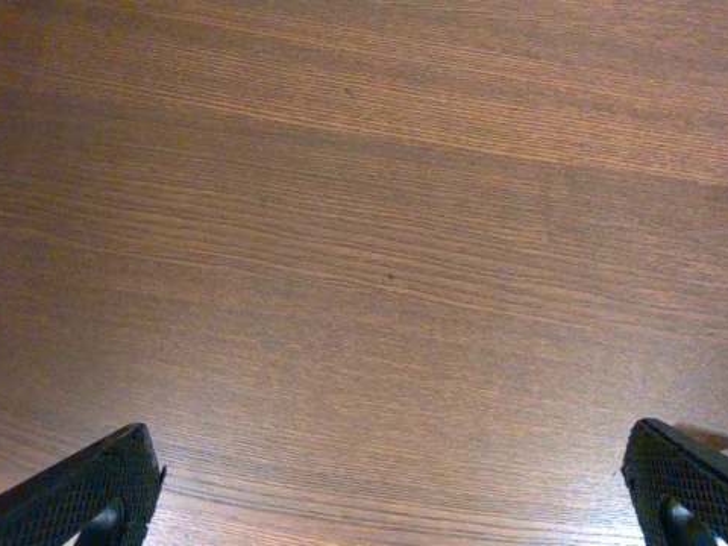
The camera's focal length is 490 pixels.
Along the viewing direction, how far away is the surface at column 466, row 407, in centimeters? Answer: 32.3cm
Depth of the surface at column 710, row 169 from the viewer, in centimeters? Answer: 29.8cm
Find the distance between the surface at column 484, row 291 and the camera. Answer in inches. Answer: 12.5in
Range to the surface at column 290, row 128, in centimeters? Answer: 33.1cm
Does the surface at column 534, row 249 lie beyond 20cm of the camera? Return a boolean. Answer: True
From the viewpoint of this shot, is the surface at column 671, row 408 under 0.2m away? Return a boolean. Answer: False
